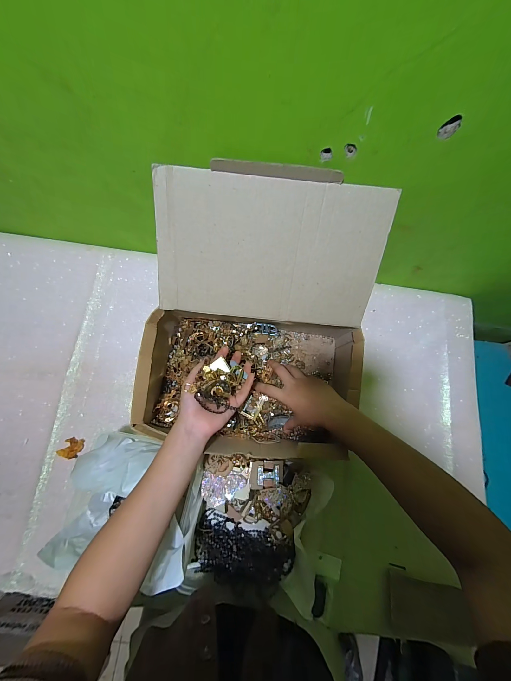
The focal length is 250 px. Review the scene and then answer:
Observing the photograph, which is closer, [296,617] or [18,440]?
[296,617]

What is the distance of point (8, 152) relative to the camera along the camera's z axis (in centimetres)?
34.3

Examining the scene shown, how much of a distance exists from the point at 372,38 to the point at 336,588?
0.68m

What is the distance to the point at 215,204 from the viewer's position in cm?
33.6

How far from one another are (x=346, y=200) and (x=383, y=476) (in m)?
0.34

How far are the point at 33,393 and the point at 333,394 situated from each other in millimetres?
523

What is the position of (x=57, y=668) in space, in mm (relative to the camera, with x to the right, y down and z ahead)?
(-149, 247, 191)

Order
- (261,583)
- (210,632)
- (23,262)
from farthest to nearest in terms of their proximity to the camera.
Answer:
(23,262)
(261,583)
(210,632)

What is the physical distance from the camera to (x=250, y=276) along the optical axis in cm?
37.7

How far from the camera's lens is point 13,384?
462 mm

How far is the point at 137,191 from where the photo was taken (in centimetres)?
37.7

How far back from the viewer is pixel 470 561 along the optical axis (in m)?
0.23

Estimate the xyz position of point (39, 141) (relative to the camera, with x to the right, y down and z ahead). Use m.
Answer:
(-0.271, -0.249, 0.318)

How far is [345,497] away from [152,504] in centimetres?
32.7

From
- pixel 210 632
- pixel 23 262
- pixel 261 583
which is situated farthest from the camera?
pixel 23 262

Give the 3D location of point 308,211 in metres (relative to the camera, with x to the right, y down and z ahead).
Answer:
(0.070, -0.171, 0.335)

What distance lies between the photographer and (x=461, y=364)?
487 millimetres

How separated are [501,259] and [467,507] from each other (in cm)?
39.3

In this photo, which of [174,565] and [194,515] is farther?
[194,515]

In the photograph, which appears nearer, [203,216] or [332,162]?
[332,162]

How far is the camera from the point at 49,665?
19.1 cm

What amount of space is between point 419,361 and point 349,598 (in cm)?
42.0

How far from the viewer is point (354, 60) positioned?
0.22 meters
